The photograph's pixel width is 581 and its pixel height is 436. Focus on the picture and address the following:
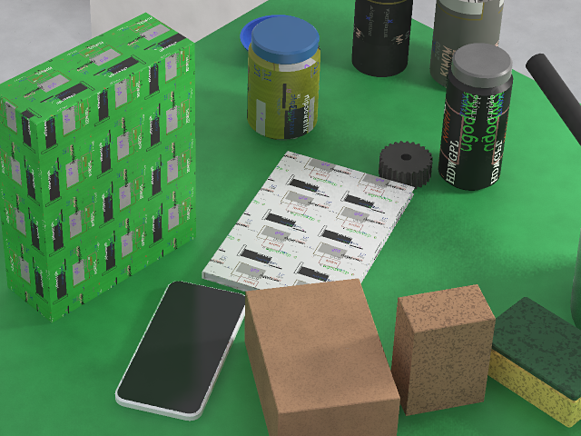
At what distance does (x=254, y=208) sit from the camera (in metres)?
1.684

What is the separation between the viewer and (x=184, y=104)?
5.092 feet

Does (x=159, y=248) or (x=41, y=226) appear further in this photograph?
(x=159, y=248)

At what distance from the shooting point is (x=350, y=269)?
1622 mm

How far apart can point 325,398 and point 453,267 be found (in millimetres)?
269

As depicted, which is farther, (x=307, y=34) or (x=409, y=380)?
(x=307, y=34)

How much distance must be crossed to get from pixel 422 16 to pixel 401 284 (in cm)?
194.0

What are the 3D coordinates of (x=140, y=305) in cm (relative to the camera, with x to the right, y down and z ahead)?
(-13.5, 7.9, 158.9)

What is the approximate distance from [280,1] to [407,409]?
0.640m

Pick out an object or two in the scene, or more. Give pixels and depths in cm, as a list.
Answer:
- sponge (538, 359): 149.6 cm
- jar (476, 116): 166.4 cm

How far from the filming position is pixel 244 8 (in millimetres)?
2981

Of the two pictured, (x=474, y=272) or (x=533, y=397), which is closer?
(x=533, y=397)

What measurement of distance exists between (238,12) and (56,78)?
154.5 cm

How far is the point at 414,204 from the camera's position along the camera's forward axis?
1.709m

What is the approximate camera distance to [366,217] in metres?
1.679

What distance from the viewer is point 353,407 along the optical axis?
1423 millimetres

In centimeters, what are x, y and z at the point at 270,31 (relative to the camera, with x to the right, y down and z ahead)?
(-2.0, -18.3, 173.6)

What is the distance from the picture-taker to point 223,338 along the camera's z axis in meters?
1.549
